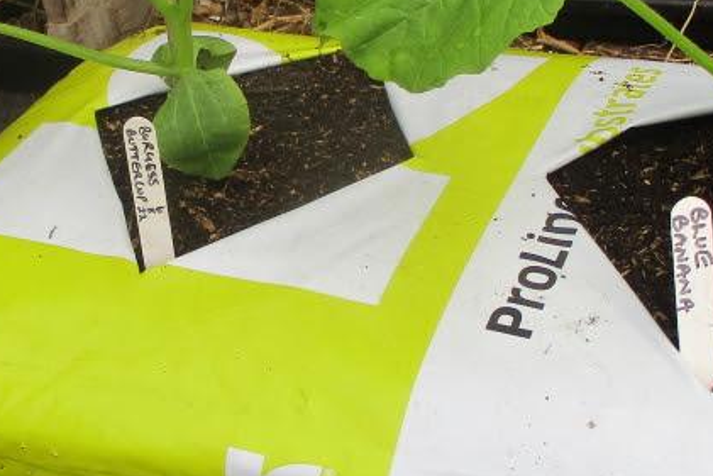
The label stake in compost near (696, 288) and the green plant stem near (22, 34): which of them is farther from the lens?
The green plant stem is more distant.
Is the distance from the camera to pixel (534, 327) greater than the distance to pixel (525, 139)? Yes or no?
no
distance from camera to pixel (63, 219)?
Somewhere near 1.001 meters.
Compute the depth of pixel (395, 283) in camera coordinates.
About 0.909 meters from the camera.
